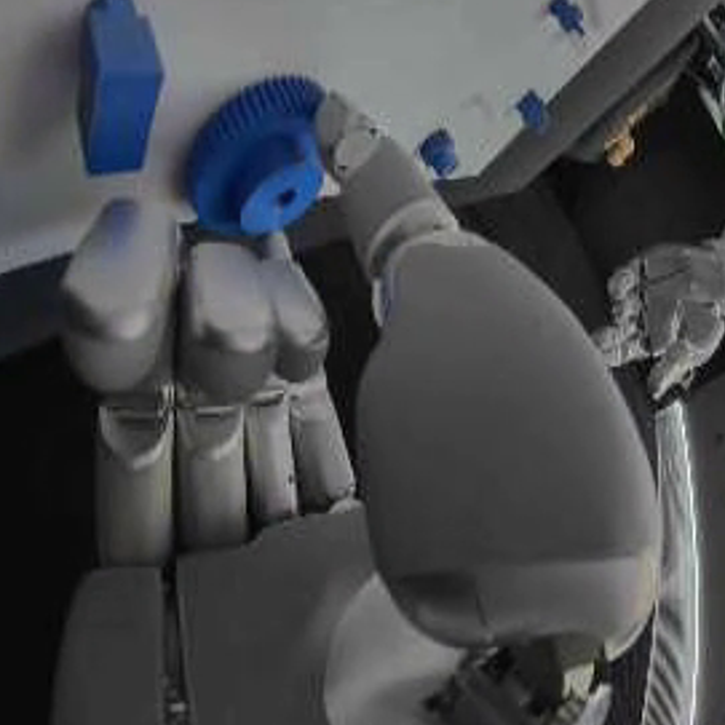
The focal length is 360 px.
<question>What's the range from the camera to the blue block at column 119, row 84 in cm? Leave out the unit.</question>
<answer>4.4</answer>
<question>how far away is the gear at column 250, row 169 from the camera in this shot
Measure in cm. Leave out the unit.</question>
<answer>10.5</answer>
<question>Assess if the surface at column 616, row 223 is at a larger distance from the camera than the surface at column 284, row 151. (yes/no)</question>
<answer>yes</answer>
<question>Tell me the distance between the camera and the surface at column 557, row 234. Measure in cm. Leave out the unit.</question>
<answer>198.8</answer>
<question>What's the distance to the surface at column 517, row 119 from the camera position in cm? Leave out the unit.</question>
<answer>26.7</answer>
